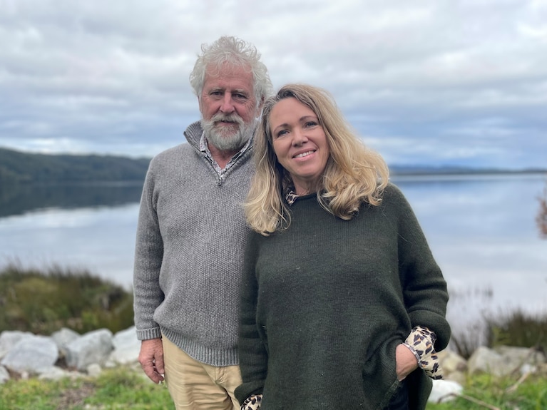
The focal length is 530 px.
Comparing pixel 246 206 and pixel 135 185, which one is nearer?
pixel 246 206

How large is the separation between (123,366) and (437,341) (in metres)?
3.81

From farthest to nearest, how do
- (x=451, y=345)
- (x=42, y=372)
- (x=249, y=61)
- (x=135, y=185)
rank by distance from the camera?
(x=135, y=185) → (x=451, y=345) → (x=42, y=372) → (x=249, y=61)

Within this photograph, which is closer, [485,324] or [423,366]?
[423,366]

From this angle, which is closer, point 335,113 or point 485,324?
point 335,113

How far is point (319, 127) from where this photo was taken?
2090 millimetres

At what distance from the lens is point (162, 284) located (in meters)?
2.56

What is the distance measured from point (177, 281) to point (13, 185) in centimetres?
4549

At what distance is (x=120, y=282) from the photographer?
422 inches

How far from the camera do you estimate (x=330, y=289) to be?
1.98m

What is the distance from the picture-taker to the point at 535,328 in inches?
303

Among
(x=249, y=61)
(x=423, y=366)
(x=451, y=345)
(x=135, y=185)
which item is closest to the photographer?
(x=423, y=366)

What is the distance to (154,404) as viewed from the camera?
13.1 feet

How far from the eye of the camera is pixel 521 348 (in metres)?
7.22

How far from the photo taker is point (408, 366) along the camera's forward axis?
6.39 feet

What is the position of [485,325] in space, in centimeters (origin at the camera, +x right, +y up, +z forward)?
(338, -192, 838)

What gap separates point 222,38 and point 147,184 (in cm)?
80

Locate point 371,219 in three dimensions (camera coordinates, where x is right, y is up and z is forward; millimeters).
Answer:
(381, -58, 2055)

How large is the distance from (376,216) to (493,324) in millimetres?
7025

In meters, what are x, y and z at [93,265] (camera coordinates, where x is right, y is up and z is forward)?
(-4.10, -1.38, 12.07)

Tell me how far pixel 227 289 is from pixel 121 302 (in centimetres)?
718

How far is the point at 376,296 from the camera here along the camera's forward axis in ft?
6.46

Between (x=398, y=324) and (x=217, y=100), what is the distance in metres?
1.26
